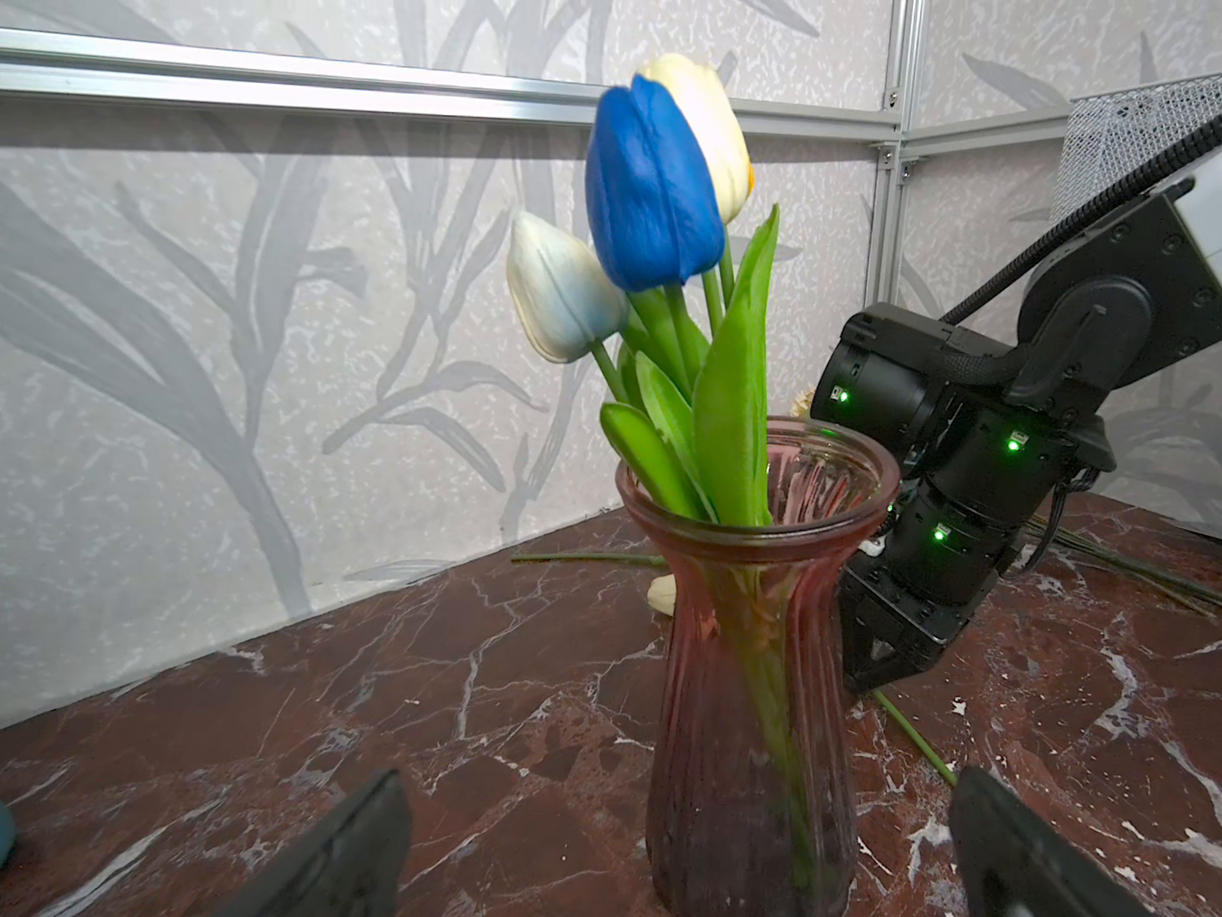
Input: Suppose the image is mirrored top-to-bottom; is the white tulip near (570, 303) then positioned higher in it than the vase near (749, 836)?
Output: No.
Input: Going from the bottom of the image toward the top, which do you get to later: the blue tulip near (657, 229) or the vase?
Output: The blue tulip.
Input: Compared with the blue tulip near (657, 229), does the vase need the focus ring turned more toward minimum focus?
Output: No.
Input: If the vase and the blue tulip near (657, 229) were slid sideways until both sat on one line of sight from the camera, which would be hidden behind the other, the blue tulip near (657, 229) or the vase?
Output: The vase.
